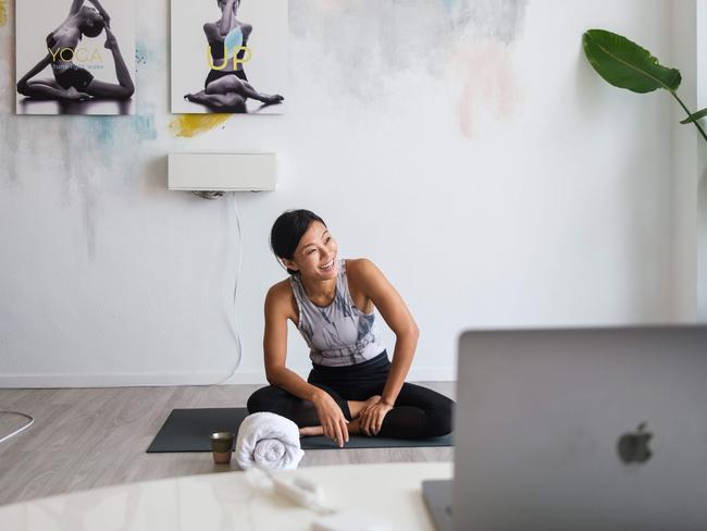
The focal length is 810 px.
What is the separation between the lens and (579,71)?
12.9 ft

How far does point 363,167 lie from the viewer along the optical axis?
3904 mm

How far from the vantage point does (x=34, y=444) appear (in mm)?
2777

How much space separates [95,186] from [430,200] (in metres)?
1.60

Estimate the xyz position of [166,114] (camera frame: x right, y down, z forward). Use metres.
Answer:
(-0.88, -0.71, 3.83)

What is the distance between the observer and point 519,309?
13.1ft

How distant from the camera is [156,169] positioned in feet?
12.6

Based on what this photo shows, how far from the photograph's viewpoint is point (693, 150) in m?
3.77

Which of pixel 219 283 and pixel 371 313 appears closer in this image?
pixel 371 313

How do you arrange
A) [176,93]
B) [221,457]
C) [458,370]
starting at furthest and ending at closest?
1. [176,93]
2. [221,457]
3. [458,370]

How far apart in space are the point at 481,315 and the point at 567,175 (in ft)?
2.64

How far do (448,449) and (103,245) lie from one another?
6.67 feet

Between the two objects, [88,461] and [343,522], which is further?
[88,461]

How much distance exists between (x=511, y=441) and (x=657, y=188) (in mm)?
3584

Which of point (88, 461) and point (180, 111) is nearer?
point (88, 461)

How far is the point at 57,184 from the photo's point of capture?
3.81m

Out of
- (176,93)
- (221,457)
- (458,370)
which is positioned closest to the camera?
(458,370)

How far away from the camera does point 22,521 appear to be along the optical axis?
84 cm

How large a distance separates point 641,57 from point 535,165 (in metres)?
0.68

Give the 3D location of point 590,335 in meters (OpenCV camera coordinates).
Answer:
(0.21, 0.06, 0.71)

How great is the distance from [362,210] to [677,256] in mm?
1557

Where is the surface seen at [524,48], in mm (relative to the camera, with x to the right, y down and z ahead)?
(830, -1051, 3914)

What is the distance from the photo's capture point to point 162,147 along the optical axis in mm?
3832
